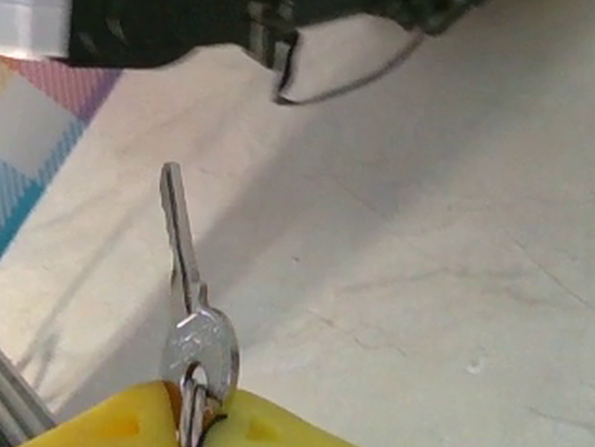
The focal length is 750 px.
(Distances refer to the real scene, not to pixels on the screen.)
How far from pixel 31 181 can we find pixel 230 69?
30.7 cm

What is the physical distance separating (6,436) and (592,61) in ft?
1.550

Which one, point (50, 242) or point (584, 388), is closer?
point (584, 388)

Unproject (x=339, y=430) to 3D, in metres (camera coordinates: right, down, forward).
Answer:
(0.019, 0.100, 0.384)

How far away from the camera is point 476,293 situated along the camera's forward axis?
375mm

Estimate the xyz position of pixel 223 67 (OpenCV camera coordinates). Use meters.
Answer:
(-0.064, -0.134, 0.633)

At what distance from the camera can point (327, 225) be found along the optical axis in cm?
45.9

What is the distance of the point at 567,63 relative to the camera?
16.12 inches

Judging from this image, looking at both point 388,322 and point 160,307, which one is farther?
point 160,307

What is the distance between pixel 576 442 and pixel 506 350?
4.8cm

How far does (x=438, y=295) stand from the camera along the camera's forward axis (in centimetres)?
38.7

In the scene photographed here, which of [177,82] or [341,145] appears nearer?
[341,145]

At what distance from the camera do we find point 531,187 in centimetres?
38.6

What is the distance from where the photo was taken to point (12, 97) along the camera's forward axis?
2.501ft

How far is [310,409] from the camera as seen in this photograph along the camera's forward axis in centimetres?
40.0

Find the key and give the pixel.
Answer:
(185, 301)

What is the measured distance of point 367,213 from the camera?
0.444 m

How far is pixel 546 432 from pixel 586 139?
5.54 inches
